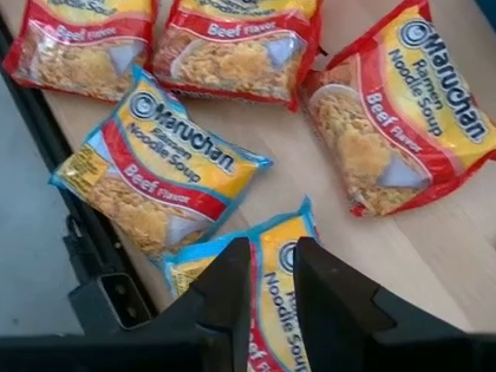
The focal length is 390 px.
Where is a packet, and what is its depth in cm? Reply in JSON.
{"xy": [406, 132], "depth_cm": 25.9}
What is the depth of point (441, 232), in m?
0.288
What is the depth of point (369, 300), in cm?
6.9
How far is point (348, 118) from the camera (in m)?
0.274
